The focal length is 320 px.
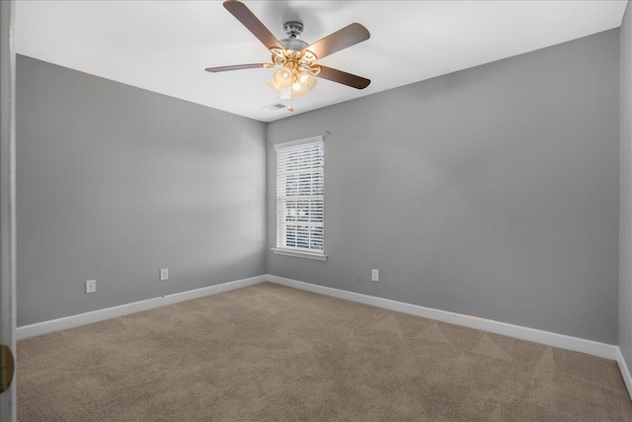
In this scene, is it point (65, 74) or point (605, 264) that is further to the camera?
point (65, 74)

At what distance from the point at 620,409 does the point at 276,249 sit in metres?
3.92

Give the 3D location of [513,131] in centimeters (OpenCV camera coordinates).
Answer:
(178, -71, 290)

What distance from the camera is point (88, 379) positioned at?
7.25 ft

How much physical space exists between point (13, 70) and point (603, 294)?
350cm

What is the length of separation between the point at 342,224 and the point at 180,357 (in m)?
2.37

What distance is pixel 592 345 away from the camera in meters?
2.55

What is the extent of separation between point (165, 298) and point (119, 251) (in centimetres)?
78

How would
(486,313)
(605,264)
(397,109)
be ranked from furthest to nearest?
(397,109) > (486,313) > (605,264)

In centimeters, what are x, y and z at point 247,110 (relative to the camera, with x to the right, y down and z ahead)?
(-95, -139, 447)

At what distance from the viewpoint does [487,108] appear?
3.06 meters

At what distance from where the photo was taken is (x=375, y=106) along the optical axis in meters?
3.85

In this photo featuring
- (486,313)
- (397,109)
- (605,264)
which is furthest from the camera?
(397,109)

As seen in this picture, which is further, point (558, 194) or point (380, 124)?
point (380, 124)

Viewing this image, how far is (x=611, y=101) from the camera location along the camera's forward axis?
8.23ft

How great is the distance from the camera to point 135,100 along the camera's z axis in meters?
3.63

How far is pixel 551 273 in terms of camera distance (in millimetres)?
2738

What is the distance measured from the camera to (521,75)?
2.87 m

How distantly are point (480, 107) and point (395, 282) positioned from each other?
2017mm

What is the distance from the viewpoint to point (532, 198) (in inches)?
111

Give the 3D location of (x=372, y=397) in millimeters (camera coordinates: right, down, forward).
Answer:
(353, 1161, 2010)

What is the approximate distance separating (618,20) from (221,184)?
167 inches

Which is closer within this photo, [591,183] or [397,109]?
[591,183]
